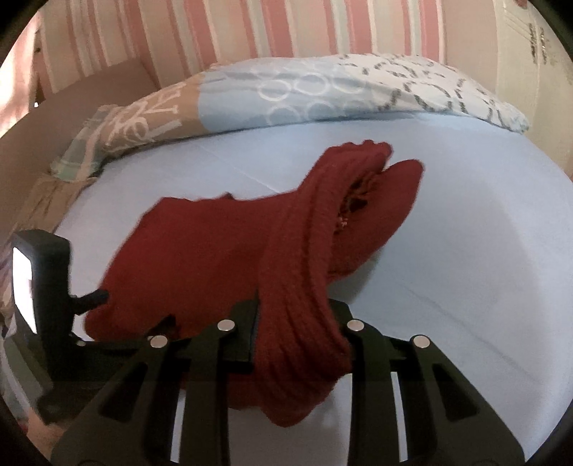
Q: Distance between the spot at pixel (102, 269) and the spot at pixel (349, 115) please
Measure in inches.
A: About 26.6 inches apart.
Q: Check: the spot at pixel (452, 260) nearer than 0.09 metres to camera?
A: no
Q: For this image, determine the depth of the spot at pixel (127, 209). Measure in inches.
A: It's about 16.3 inches away.
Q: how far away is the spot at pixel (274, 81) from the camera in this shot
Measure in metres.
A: Its depth is about 0.519 metres.
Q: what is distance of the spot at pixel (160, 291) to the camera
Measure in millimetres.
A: About 217 millimetres.
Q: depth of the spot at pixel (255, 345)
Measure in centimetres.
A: 7.2 centimetres, roughly.
